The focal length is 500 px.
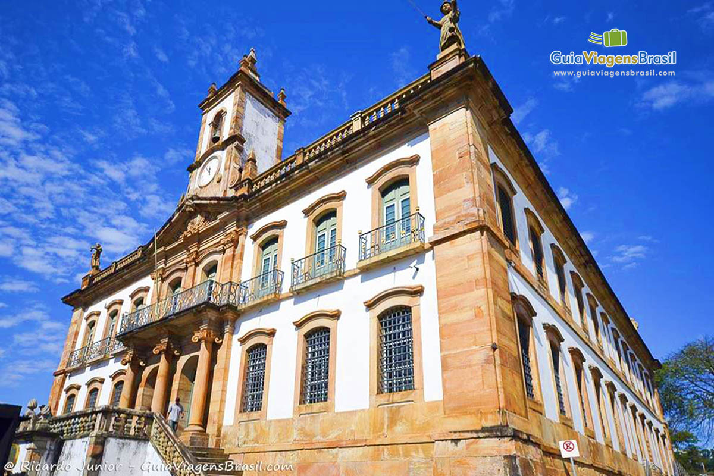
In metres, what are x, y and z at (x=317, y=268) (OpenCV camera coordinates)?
(-1.09, 0.83, 13.78)

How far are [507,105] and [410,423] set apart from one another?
8.63m

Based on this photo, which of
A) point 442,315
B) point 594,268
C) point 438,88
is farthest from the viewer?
point 594,268

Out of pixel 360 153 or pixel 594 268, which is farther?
pixel 594 268

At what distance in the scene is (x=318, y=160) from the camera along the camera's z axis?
1502 centimetres

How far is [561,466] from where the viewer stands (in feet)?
34.9

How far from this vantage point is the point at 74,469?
11234 mm

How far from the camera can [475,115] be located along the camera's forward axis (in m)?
12.2

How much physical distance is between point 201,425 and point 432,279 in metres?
8.18

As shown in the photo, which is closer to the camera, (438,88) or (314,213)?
(438,88)

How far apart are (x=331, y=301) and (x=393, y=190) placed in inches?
132

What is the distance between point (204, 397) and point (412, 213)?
819cm

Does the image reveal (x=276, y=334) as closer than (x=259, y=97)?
Yes

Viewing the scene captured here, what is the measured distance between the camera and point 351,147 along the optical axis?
14.3m

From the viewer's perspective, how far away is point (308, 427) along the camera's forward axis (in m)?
11.9

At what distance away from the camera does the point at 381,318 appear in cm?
1170

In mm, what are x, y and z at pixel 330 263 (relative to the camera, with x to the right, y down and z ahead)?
(-705, 689, 13258)

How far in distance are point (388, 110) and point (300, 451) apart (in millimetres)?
9229

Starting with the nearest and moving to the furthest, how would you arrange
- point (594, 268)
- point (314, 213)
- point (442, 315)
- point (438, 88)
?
point (442, 315) < point (438, 88) < point (314, 213) < point (594, 268)

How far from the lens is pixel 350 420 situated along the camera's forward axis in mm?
11086

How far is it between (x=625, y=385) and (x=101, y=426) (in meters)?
21.0

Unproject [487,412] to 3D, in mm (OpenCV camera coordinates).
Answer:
(2329, 3129, 8922)

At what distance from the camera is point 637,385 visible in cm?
2628
